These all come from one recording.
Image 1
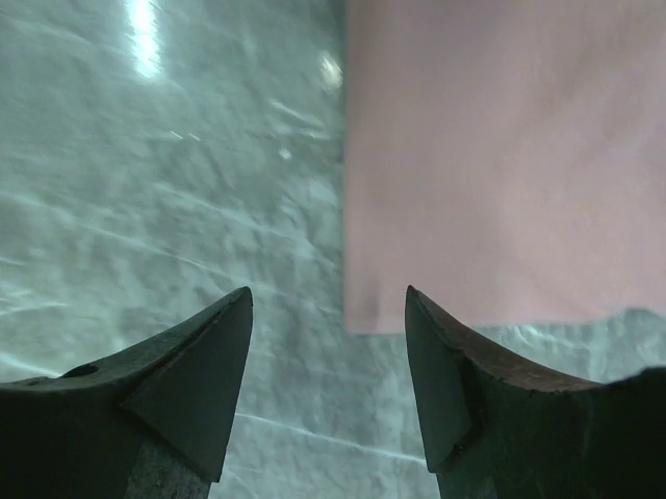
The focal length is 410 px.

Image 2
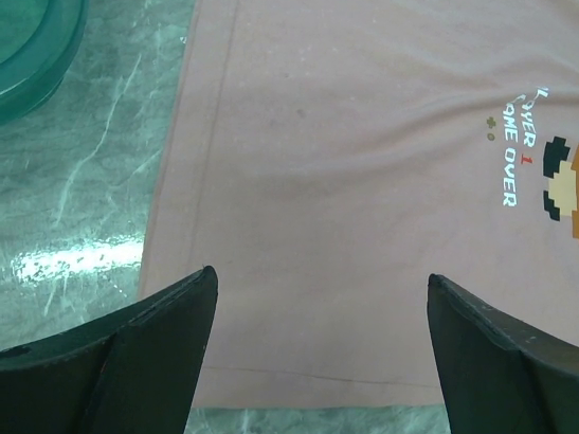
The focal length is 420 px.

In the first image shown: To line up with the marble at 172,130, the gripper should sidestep left.
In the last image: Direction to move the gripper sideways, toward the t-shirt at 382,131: right.
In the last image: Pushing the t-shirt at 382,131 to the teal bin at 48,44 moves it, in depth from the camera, closer
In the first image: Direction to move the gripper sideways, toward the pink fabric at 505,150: right.
